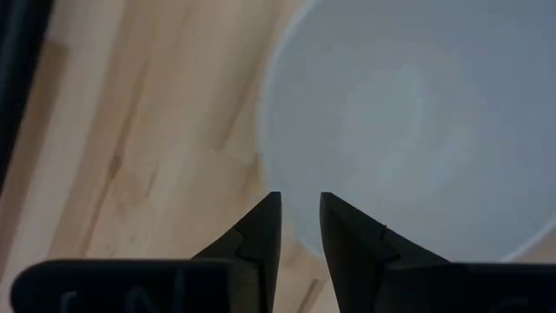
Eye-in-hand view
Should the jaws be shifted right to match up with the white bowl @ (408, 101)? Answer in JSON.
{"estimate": true}
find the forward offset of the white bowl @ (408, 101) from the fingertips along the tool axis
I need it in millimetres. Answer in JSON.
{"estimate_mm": 111}
